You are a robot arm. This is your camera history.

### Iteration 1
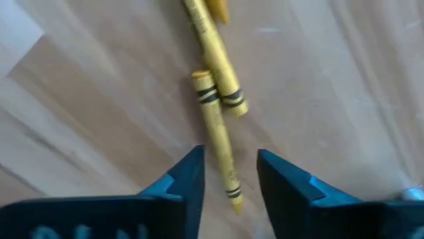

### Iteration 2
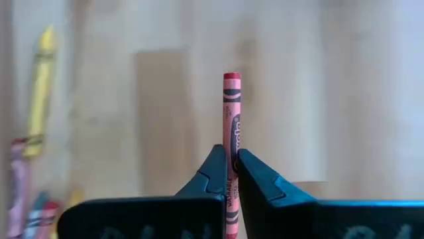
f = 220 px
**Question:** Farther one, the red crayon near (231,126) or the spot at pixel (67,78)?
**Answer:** The spot at pixel (67,78).

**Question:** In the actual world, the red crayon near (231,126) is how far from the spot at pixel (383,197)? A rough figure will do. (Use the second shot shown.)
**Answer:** 14 centimetres.

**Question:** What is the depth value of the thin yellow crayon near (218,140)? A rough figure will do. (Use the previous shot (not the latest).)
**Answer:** 11 centimetres.

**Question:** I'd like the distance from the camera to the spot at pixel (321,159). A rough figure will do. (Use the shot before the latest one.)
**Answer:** 12 centimetres.

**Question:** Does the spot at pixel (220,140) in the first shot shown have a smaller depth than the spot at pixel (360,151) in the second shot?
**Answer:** Yes.

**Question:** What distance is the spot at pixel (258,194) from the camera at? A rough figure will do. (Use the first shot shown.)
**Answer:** 14 centimetres.

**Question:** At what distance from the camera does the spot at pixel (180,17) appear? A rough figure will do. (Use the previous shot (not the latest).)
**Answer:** 9 centimetres.

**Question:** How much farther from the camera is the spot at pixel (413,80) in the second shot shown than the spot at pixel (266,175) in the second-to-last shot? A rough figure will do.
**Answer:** 7 centimetres.

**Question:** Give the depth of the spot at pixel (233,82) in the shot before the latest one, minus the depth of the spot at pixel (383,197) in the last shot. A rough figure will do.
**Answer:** -6 centimetres.

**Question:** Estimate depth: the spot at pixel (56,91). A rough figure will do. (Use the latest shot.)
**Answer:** 16 centimetres.

